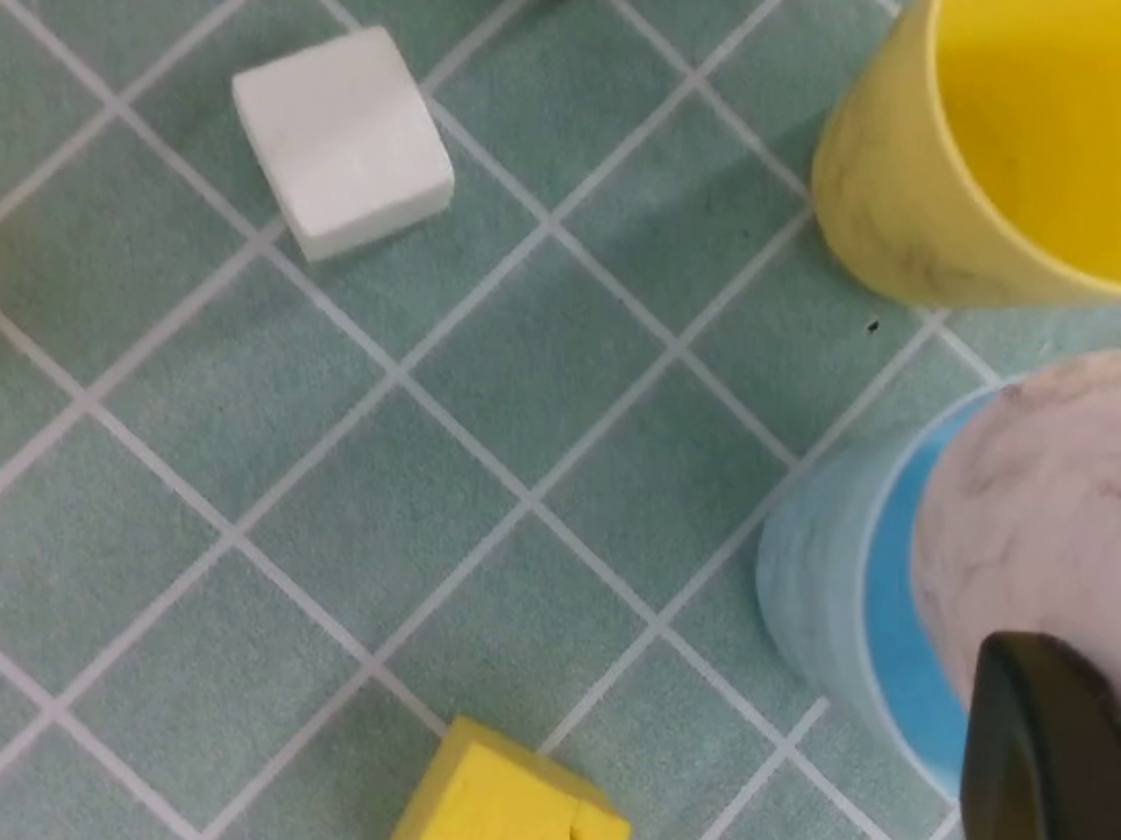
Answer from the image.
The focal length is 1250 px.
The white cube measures 1.4 in across.
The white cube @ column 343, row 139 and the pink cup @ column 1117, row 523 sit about 7.4 in from each other.
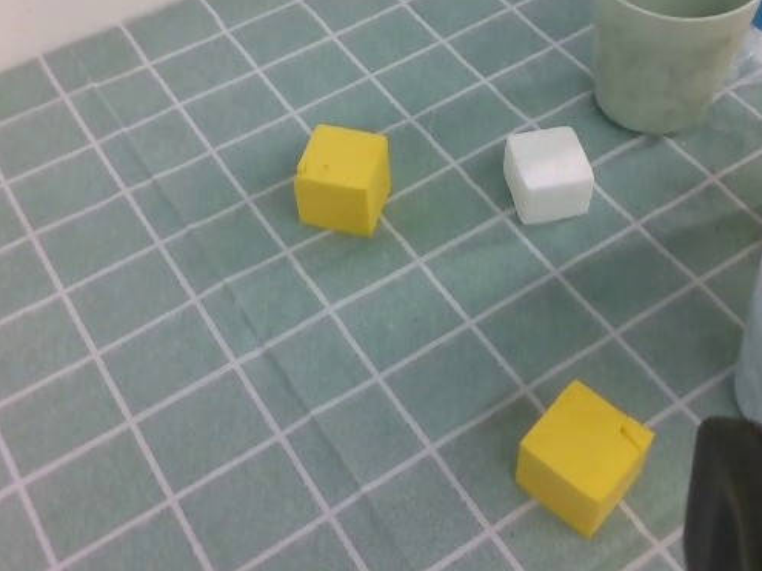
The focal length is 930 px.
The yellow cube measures 1.7 in across.
